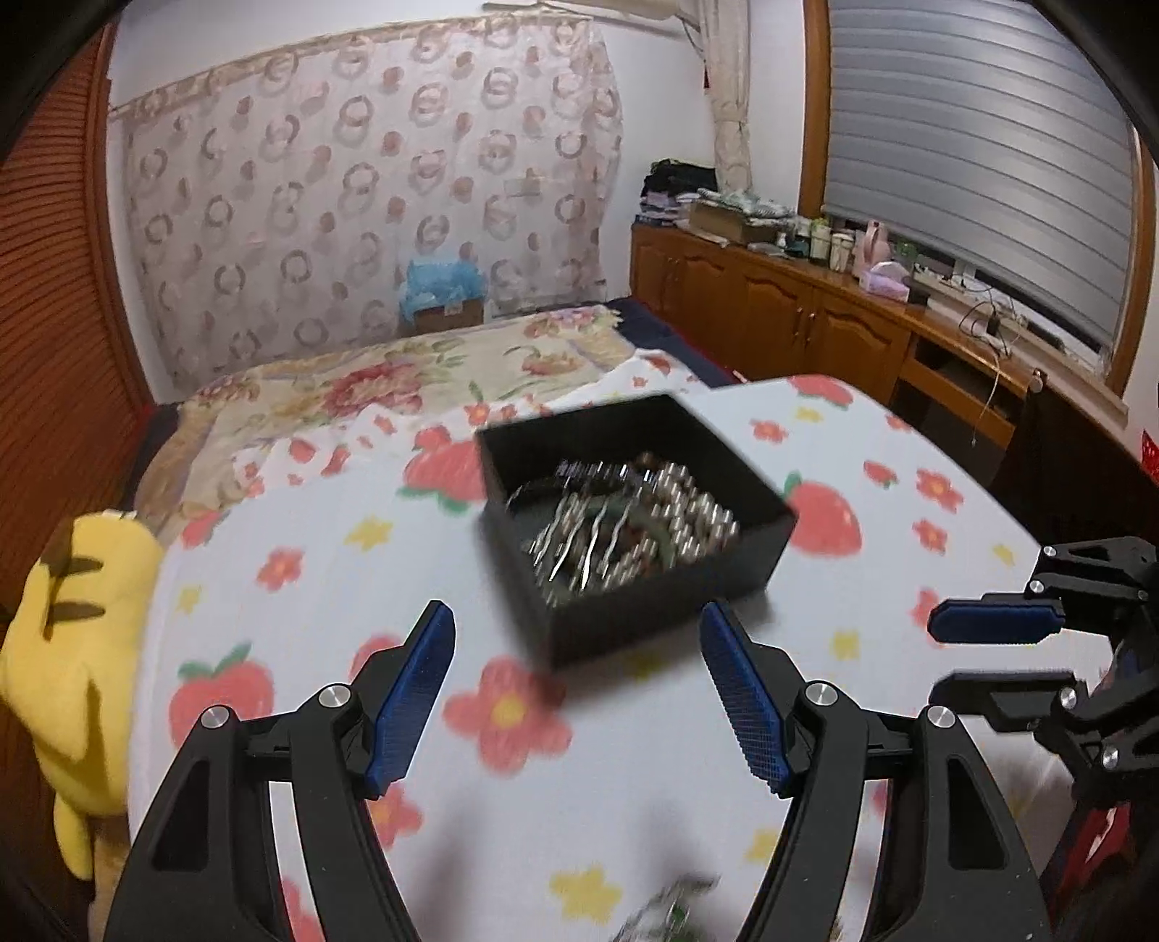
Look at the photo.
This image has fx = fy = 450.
The black box seen at (653, 602) is roughly 15 cm across.
The estimated distance from the strawberry-print cloth seen at (305, 580) to the black box seen at (653, 602) is 20 cm.
The depth of the strawberry-print cloth seen at (305, 580) is 23 cm.
